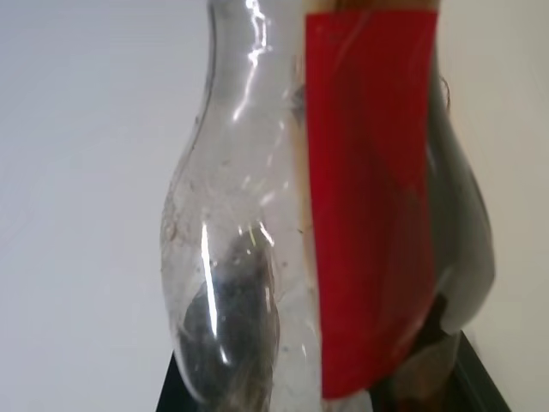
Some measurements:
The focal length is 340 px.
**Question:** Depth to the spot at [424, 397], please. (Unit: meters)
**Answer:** about 0.095 meters

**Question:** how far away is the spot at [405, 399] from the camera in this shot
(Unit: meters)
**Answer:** about 0.096 meters

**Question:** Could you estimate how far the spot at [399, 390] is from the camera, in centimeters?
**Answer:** about 9.7 centimeters

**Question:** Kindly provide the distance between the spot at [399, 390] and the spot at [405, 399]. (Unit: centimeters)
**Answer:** about 0.3 centimeters

